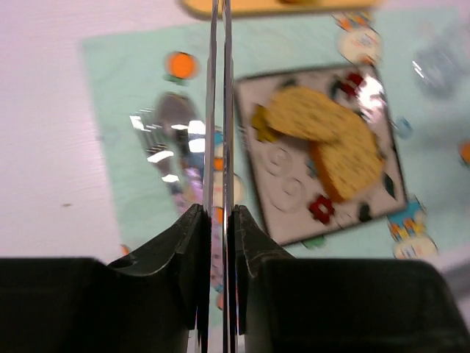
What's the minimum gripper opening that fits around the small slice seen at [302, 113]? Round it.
Around 6 cm across.

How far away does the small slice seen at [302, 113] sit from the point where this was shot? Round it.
The camera is 33 cm from the small slice seen at [302, 113].

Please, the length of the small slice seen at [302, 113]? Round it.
10 cm or so.

